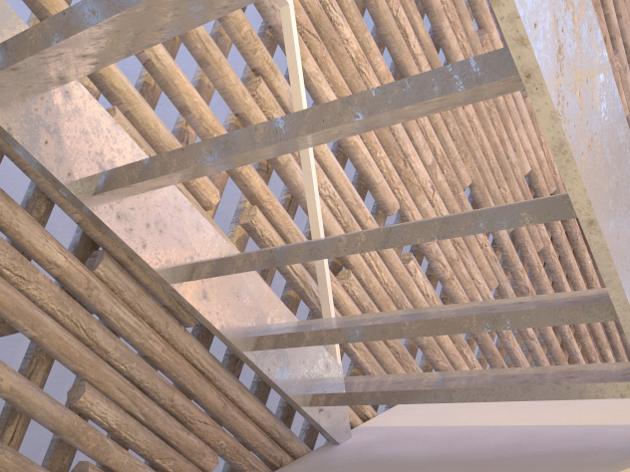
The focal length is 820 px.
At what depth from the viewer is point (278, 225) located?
4.43 feet

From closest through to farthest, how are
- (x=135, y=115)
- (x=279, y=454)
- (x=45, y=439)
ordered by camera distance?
(x=135, y=115) → (x=279, y=454) → (x=45, y=439)

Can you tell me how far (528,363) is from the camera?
2.14 m

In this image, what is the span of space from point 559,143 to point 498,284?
132cm

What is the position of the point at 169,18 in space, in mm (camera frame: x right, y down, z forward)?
(-126, -171, 826)

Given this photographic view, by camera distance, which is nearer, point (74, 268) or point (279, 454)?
point (74, 268)

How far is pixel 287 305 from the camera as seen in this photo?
1.44 metres

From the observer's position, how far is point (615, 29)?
2.74m

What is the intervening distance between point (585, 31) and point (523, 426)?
661 mm

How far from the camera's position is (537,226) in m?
2.22

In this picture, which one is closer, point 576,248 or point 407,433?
point 407,433

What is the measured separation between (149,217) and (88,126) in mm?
118

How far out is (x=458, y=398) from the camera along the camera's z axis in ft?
3.72

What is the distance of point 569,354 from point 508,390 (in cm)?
143

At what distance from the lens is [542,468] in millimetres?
1053

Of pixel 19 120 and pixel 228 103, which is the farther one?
pixel 228 103

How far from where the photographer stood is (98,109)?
1.03m

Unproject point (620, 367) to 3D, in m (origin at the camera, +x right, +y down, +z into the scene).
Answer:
(0.39, 0.16, 1.09)

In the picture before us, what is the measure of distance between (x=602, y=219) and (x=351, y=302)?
2.35 ft

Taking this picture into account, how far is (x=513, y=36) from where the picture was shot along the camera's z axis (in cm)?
68

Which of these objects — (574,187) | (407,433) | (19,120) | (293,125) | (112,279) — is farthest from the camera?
(407,433)

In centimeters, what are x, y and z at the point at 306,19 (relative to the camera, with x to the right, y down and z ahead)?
(-2, -29, 146)

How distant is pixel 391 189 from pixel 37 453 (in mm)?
1741
